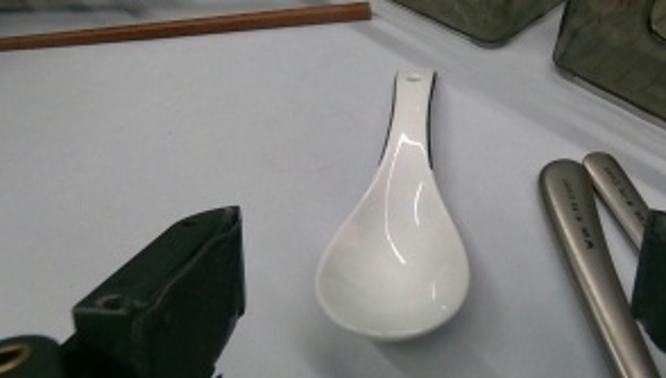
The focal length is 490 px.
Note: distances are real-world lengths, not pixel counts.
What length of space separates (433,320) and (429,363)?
20 millimetres

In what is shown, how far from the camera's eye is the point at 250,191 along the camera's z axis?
7.23 inches

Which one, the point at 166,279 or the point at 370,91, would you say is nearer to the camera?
the point at 166,279

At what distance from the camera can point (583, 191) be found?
0.509ft

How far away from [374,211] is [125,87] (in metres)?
0.147

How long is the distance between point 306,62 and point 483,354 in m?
0.155

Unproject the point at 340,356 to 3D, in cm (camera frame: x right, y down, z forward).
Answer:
(0.3, 4.7, 13.7)

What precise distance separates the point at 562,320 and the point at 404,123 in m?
0.085

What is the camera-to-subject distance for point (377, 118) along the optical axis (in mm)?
200

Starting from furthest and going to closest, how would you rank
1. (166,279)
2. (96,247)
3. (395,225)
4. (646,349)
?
(96,247)
(395,225)
(646,349)
(166,279)

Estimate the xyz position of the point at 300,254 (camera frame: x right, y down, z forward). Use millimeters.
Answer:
(-10, 21, 162)

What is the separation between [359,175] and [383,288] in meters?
0.055

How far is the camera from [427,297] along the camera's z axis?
131 millimetres

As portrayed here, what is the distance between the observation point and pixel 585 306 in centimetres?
13.3

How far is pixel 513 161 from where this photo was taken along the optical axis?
0.175m

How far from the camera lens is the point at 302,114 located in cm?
20.8

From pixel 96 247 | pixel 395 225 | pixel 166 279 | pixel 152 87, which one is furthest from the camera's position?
pixel 152 87

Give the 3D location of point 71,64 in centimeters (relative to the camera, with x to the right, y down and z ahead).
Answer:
(-12.8, -6.2, 25.9)

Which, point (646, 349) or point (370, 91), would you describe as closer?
point (646, 349)

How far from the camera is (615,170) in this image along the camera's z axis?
161 millimetres

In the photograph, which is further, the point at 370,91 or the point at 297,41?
the point at 297,41

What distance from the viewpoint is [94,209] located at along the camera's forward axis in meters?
0.190

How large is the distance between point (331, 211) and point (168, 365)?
108 millimetres
